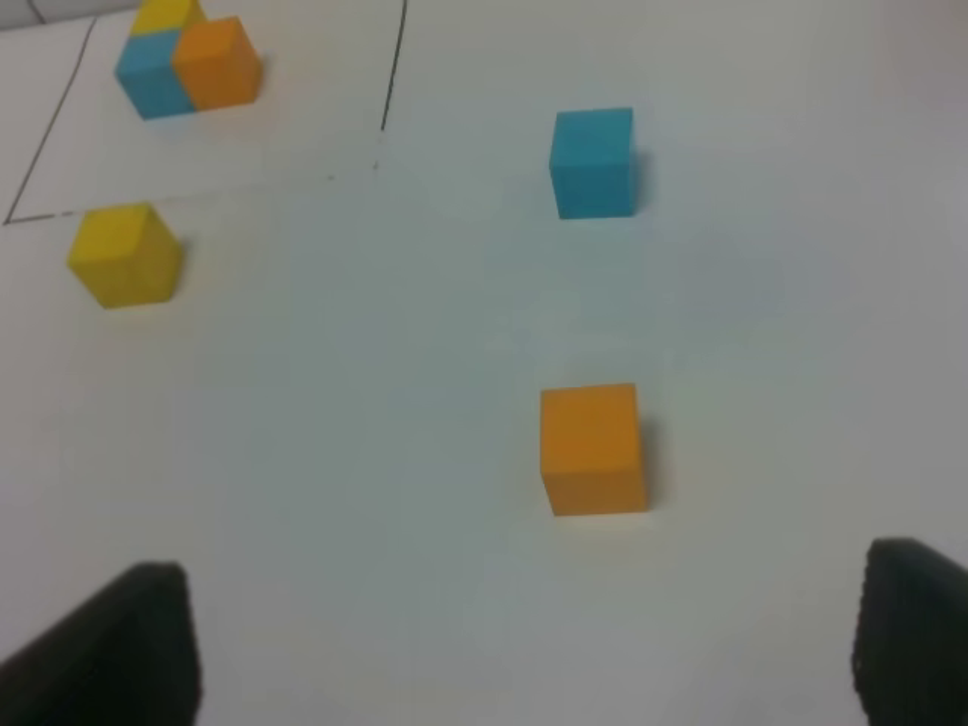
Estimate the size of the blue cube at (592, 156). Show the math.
Actual span ≈ 5.4 cm
Edge pixels: (591, 111), (595, 217)
Span in the image = √((595 - 591)² + (217 - 111)²) = 106 px
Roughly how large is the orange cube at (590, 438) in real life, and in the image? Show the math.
Actual span ≈ 5.2 cm
Edge pixels: (586, 388), (596, 513)
Span in the image = √((596 - 586)² + (513 - 388)²) = 125 px
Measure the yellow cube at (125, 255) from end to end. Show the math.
Actual span ≈ 6.0 cm
Edge pixels: (68, 263), (181, 248)
Span in the image = √((181 - 68)² + (263 - 248)²) = 114 px
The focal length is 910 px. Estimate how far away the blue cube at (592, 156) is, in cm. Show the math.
Distance = focal length · actual span / span in the image = 910 · 5.4 / 106 = 46.4 cm
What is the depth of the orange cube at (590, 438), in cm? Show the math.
Distance = focal length · actual span / span in the image = 910 · 5.2 / 125 = 37.9 cm
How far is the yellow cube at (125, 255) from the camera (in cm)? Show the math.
Distance = focal length · actual span / span in the image = 910 · 6.0 / 114 = 47.9 cm
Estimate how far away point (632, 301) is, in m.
0.45
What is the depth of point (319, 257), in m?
0.51
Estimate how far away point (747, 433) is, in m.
0.39
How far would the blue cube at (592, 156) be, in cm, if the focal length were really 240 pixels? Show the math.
Distance = focal length · actual span / span in the image = 240 · 5.4 / 106 = 12.2 cm
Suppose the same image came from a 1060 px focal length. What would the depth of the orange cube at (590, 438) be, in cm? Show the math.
Distance = focal length · actual span / span in the image = 1060 · 5.2 / 125 = 44.1 cm
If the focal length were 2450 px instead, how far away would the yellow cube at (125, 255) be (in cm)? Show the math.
Distance = focal length · actual span / span in the image = 2450 · 6.0 / 114 = 128.9 cm
